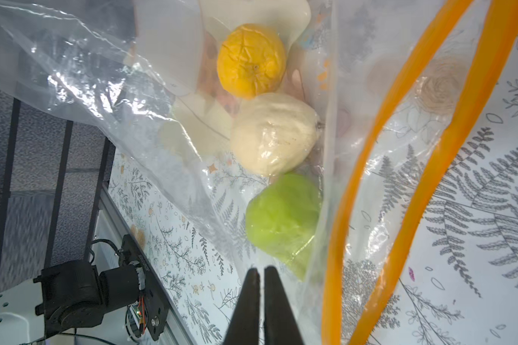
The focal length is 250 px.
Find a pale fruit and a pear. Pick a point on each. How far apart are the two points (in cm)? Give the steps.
Pale fruit: at (271, 134), depth ~ 20.9 cm
Pear: at (284, 218), depth ~ 19.9 cm
Gap in the image plane ~ 6.3 cm
Depth gap = 20.9 - 19.9 = 1.0 cm
Total distance = sqrt(gap in the image plane**2 + depth gap**2) = sqrt(6.3**2 + 1.0**2) = 6.4 cm
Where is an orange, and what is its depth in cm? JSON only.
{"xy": [251, 62], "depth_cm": 22.4}
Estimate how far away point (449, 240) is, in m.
0.17
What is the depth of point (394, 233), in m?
0.19
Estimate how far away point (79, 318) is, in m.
0.38
